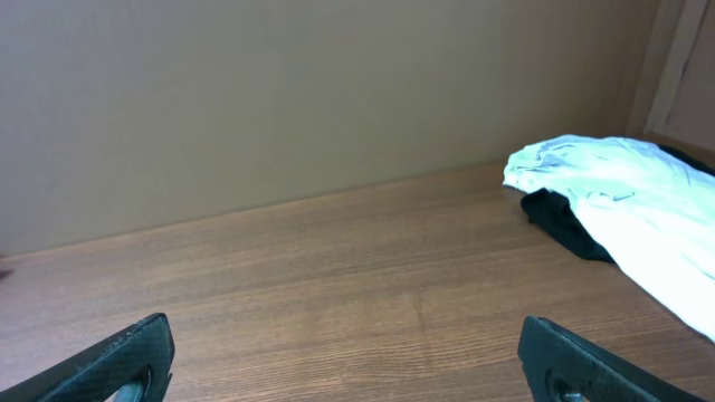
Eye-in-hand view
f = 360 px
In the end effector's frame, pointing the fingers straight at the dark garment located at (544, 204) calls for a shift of 235 millimetres right and 121 millimetres down.
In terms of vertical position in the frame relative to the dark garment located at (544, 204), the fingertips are further down.
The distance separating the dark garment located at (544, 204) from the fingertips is 427 millimetres.
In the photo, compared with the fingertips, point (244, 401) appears lower.
